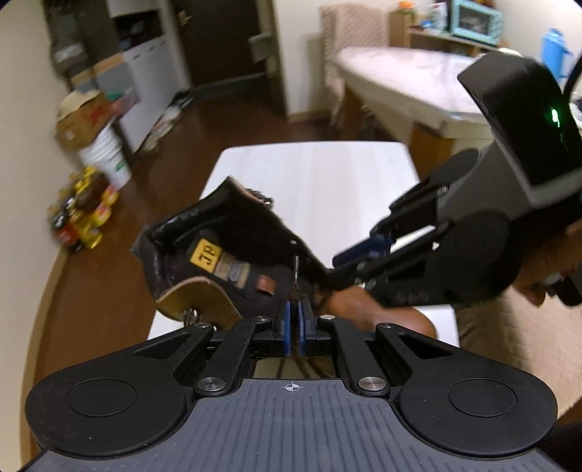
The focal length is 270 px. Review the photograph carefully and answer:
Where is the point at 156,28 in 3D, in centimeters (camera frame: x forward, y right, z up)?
(207.9, -152.7, 239.8)

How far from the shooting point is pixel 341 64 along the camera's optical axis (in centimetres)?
70.1

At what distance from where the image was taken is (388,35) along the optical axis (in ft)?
4.295

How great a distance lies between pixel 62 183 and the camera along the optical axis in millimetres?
1349

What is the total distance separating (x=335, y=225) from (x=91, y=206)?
1.610 m

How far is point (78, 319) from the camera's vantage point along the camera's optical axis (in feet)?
3.485

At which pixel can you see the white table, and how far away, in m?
[320, 182], 0.475 m

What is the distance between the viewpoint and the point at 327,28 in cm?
127.5

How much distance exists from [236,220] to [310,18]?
1.866 m

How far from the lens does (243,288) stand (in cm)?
20.8

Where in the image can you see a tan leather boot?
(196, 298)

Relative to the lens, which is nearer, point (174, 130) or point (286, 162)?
point (286, 162)

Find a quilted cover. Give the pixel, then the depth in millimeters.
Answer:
(509, 345), 453 millimeters

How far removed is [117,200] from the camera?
5.411 ft

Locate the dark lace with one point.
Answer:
[297, 276]

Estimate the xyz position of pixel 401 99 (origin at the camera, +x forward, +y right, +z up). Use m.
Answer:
(0.523, 0.247, 0.319)

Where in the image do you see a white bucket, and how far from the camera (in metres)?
(106, 156), 1.541 metres

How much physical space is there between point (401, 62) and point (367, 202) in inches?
25.46

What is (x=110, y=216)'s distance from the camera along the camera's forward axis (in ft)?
5.075

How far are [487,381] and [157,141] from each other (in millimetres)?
2522

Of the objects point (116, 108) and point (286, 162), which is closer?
point (286, 162)

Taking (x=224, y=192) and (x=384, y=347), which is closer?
(x=384, y=347)
